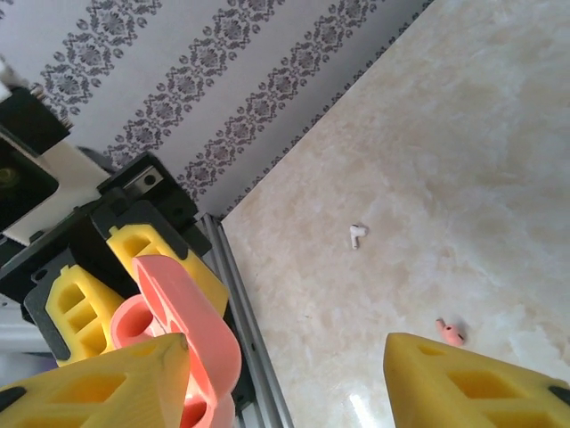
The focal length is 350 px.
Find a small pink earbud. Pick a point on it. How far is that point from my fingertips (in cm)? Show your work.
Where the fingertips would meet: at (287, 350), depth ≈ 9.3 cm
Small pink earbud: at (450, 333), depth ≈ 33.1 cm
Ahead = object depth − fingertip depth = 33.1 − 9.3 = 23.8 cm
Right of the fingertips ≈ 15.7 cm
Down from the fingertips ≈ 7.5 cm
Total distance = √(ahead² + right² + down²) = √(23.8² + 15.7² + 7.5²) = 29.5 cm
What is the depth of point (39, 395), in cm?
6.2
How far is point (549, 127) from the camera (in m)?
0.372
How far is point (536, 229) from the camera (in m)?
0.335
